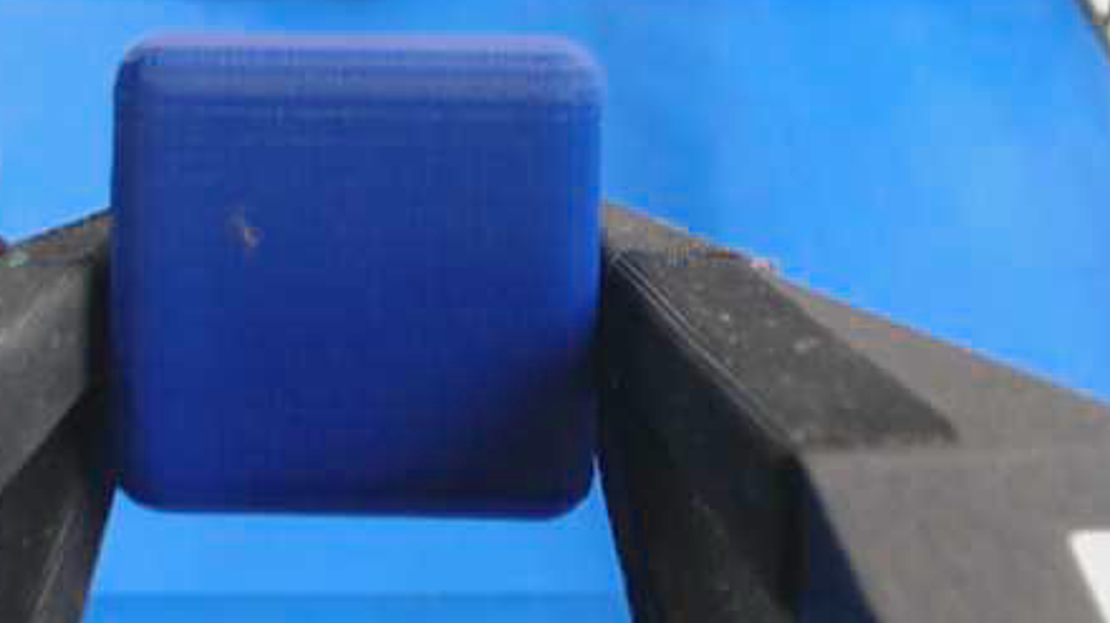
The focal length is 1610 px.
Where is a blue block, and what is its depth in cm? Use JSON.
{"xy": [359, 271], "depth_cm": 13.8}
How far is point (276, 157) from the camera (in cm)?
13.7
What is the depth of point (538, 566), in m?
0.444
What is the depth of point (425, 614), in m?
0.433
